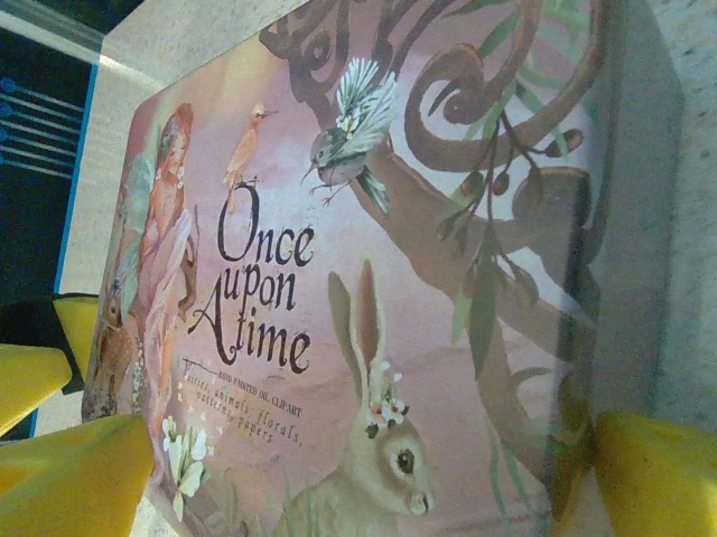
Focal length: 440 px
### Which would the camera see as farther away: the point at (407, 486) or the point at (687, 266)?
point at (687, 266)

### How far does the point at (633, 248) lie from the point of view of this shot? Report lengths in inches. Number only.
3.9

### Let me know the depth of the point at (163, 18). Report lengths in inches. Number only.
19.0

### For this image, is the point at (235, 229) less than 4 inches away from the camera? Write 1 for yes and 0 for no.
0

